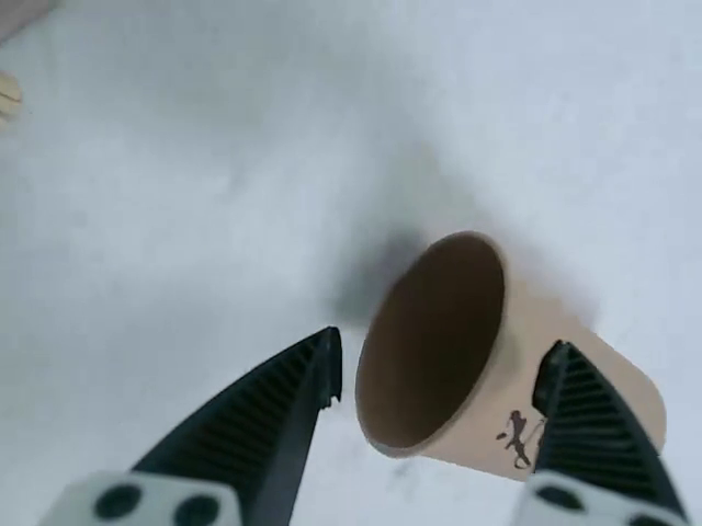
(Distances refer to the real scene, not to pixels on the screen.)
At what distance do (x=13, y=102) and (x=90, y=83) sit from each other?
0.027 meters

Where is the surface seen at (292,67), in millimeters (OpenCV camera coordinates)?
(-24, -66, 168)

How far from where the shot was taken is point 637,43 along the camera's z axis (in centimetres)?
17.2

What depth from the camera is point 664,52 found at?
173mm

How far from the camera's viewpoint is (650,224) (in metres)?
0.194

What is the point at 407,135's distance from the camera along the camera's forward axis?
177 mm

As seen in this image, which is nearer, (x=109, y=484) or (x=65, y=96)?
(x=109, y=484)

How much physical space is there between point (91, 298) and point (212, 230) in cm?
5.4

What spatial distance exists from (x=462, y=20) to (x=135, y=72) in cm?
11.1

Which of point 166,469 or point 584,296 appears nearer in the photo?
point 166,469

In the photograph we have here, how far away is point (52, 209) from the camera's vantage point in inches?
6.99

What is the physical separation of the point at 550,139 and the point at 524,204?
25mm

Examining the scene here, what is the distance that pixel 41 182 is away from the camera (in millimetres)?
174

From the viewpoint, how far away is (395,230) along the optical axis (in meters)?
0.188

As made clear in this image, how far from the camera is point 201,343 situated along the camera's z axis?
0.198 meters

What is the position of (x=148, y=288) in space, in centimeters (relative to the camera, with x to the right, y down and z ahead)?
(-8.2, 1.0, 18.9)

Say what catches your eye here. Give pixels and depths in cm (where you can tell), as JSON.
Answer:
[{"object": "paper cup", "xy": [483, 433]}, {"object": "table", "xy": [221, 164], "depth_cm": 17.6}]

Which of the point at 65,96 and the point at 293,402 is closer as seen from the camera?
the point at 293,402
